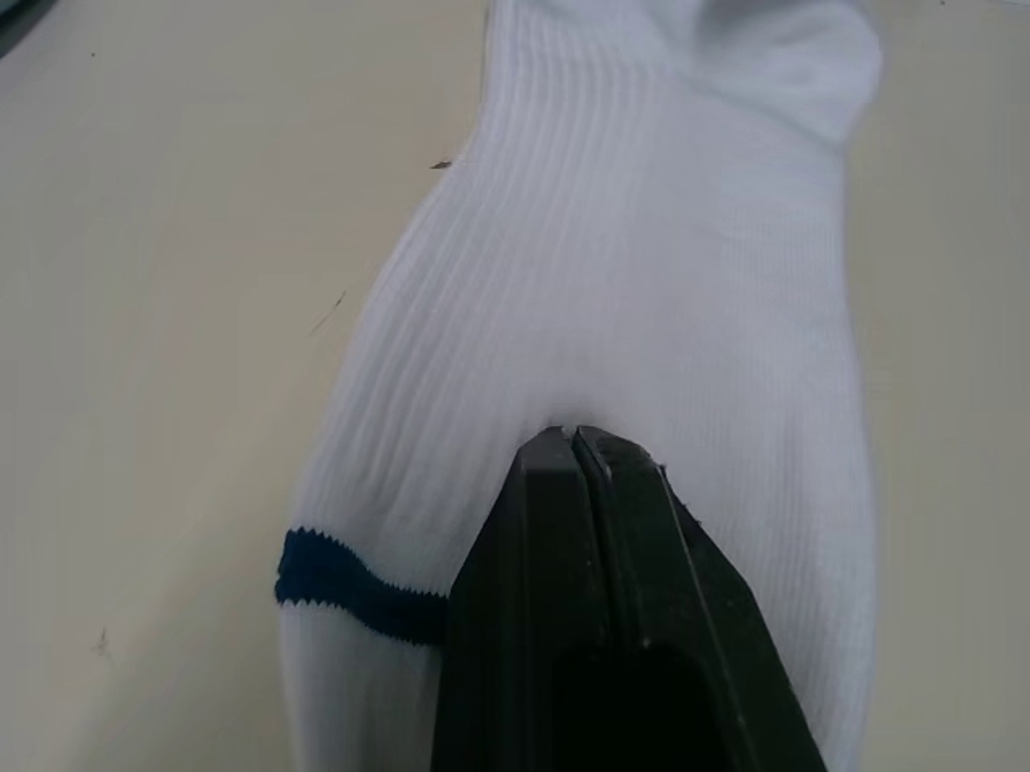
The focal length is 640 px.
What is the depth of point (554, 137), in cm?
12.8
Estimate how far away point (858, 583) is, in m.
0.086
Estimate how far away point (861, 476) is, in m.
0.097
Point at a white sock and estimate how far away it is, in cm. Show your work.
Pixel: (620, 266)
Opposite edges: (338, 383), (858, 388)
Span in pixels = sqrt((858 - 338)^2 + (388 - 383)^2) = 520 px
True span ≈ 8.6 cm
Distance from the camera = focal length * true span / span in pixels = 640 * 8.6 / 520 = 10.6 cm
